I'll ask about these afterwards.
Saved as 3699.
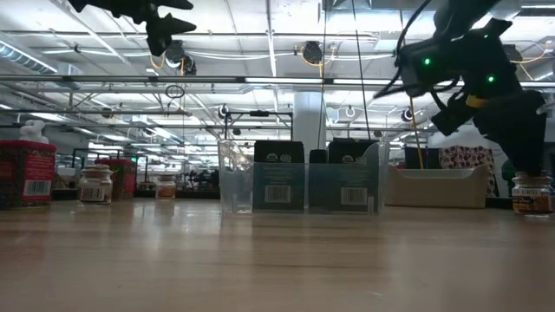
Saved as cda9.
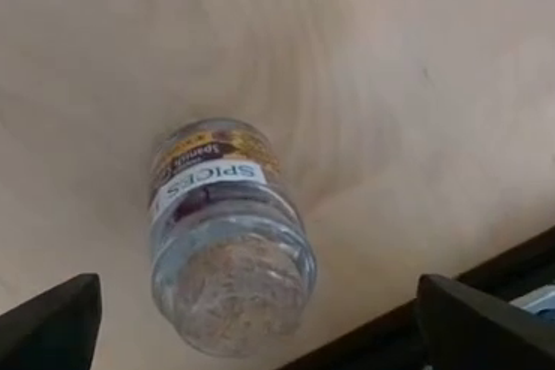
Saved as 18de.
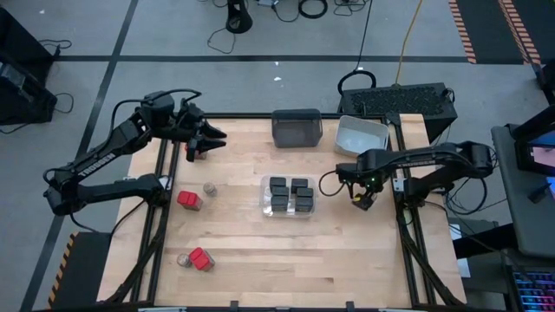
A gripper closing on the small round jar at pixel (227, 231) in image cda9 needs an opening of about 3.6 cm.
